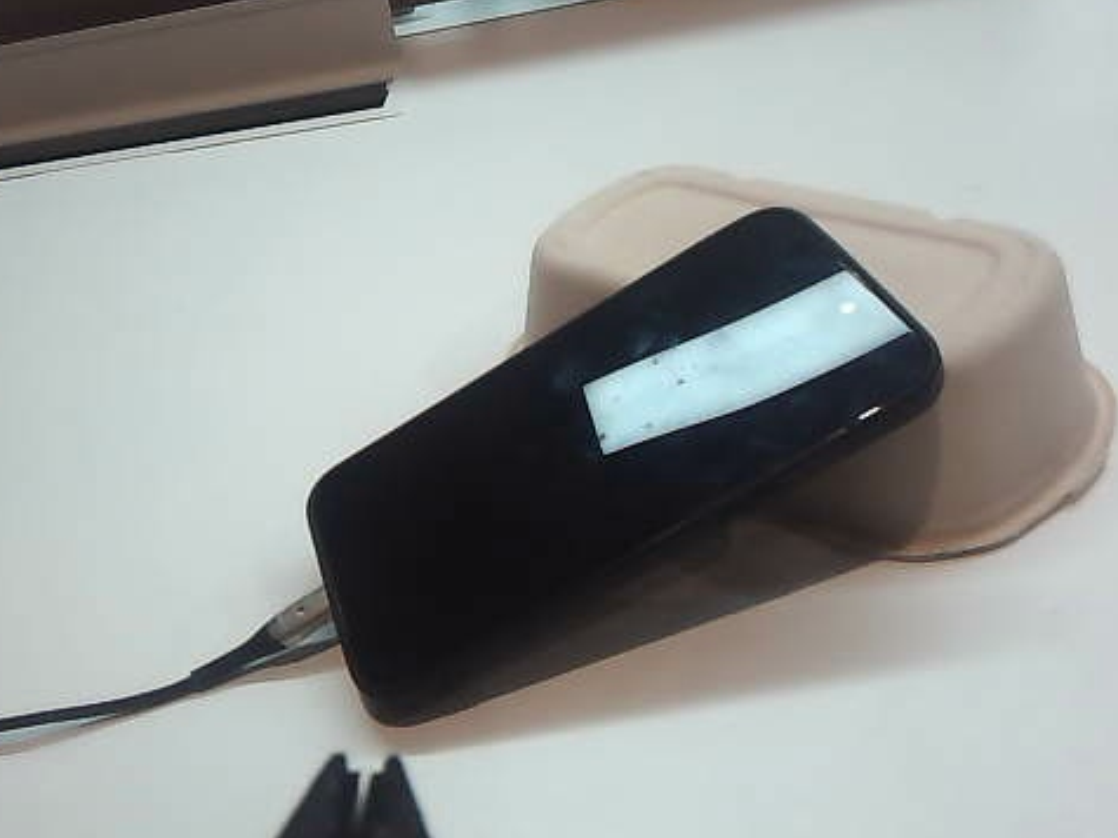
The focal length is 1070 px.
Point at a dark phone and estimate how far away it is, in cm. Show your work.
Pixel: (754, 358)
Edges: (337, 620), (876, 283)
Apparent size = √((876 - 337)² + (620 - 283)²) = 636 px
Real size ≈ 16.0 cm
Distance = focal length × real size / apparent size = 1070 × 16.0 / 636 = 26.9 cm
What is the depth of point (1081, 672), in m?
0.240
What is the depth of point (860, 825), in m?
0.221
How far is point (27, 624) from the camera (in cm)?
32.4
